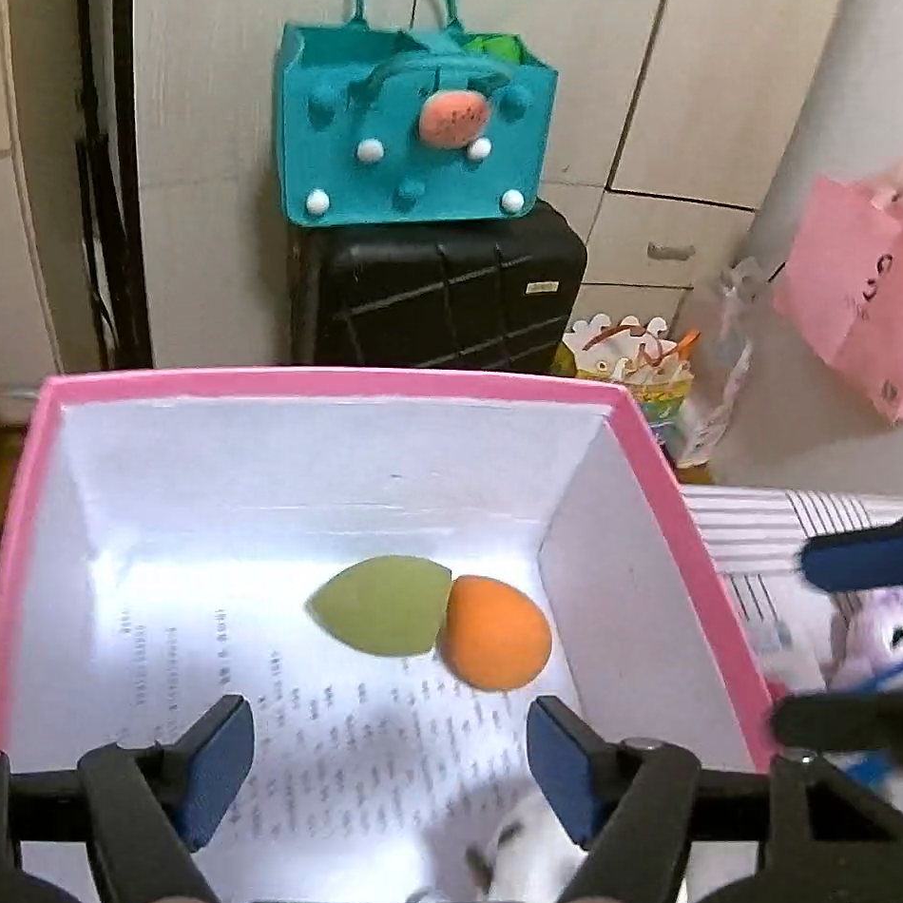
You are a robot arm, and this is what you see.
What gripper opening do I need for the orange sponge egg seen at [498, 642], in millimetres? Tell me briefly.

The real-world width of the orange sponge egg seen at [498, 642] is close to 43 millimeters.

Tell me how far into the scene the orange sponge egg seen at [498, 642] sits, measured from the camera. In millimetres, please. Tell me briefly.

Looking through the camera, the orange sponge egg seen at [498, 642] is about 261 millimeters away.

